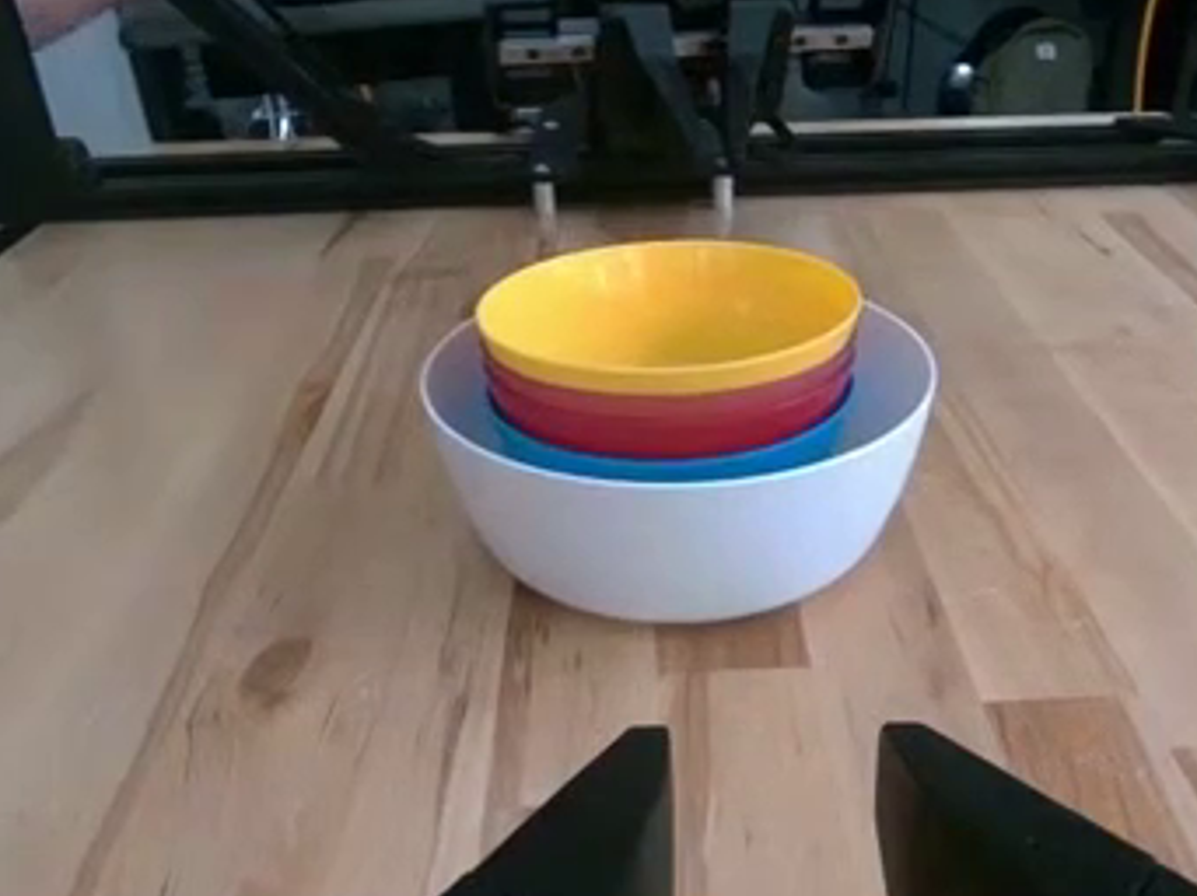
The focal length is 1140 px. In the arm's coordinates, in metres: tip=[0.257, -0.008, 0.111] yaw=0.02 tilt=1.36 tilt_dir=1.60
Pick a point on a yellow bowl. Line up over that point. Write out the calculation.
Yellow bowl: at (642, 320)
Going straight down, the gripper lands: below the image
Offset right in the image ≈ -0.025 m
Offset up in the image ≈ 0.300 m
Image right, in the arm's axes = (cos(yaw), sin(yaw)) = (cos(0.02), sin(0.02)) = (1.000, 0.020)
Image up, in the arm's axes = (-sin(yaw), cos(yaw)) = (-0.020, 1.000)
Move = offset right * image right + offset up * image up = -0.025 * (1.000, 0.020) + 0.300 * (-0.020, 1.000) = (-0.031, 0.299) m
Target = tip + move = (0.257, -0.008) + (-0.031, 0.299) = (0.226, 0.291) m
Length of the move = sqrt((-0.031)^2 + 0.299^2) = 0.301 m
Lined up already (within 0.02 m)? 0.301 >= 0.02, so no
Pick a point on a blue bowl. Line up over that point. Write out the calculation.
Blue bowl: at (806, 449)
Going straight down, the gripper lands: below the image
Offset right in the image ≈ 0.024 m
Offset up in the image ≈ 0.216 m
Image right, in the arm's axes = (cos(yaw), sin(yaw)) = (cos(0.02), sin(0.02)) = (1.000, 0.020)
Image up, in the arm's axes = (-sin(yaw), cos(yaw)) = (-0.020, 1.000)
Move = offset right * image right + offset up * image up = 0.024 * (1.000, 0.020) + 0.216 * (-0.020, 1.000) = (0.020, 0.216) m
Target = tip + move = (0.257, -0.008) + (0.020, 0.216) = (0.277, 0.208) m
Length of the move = sqrt(0.020^2 + 0.216^2) = 0.217 m
Lined up already (within 0.02 m)? 0.217 >= 0.02, so no
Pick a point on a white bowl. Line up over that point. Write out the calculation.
White bowl: at (642, 551)
Going straight down, the gripper lands: below the image
Offset right in the image ≈ -0.023 m
Offset up in the image ≈ 0.183 m
Image right, in the arm's axes = (cos(yaw), sin(yaw)) = (cos(0.02), sin(0.02)) = (1.000, 0.020)
Image up, in the arm's axes = (-sin(yaw), cos(yaw)) = (-0.020, 1.000)
Move = offset right * image right + offset up * image up = -0.023 * (1.000, 0.020) + 0.183 * (-0.020, 1.000) = (-0.027, 0.183) m
Target = tip + move = (0.257, -0.008) + (-0.027, 0.183) = (0.230, 0.175) m
Length of the move = sqrt((-0.027)^2 + 0.183^2) = 0.185 m
Lined up already (within 0.02 m)? 0.185 >= 0.02, so no
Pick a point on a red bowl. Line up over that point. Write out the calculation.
Red bowl: at (666, 428)
Going straight down, the gripper lands: below the image
Offset right in the image ≈ -0.016 m
Offset up in the image ≈ 0.202 m
Image right, in the arm's axes = (cos(yaw), sin(yaw)) = (cos(0.02), sin(0.02)) = (1.000, 0.020)
Image up, in the arm's axes = (-sin(yaw), cos(yaw)) = (-0.020, 1.000)
Move = offset right * image right + offset up * image up = -0.016 * (1.000, 0.020) + 0.202 * (-0.020, 1.000) = (-0.020, 0.202) m
Target = tip + move = (0.257, -0.008) + (-0.020, 0.202) = (0.237, 0.194) m
Length of the move = sqrt((-0.020)^2 + 0.202^2) = 0.203 m
Lined up already (within 0.02 m)? 0.203 >= 0.02, so no
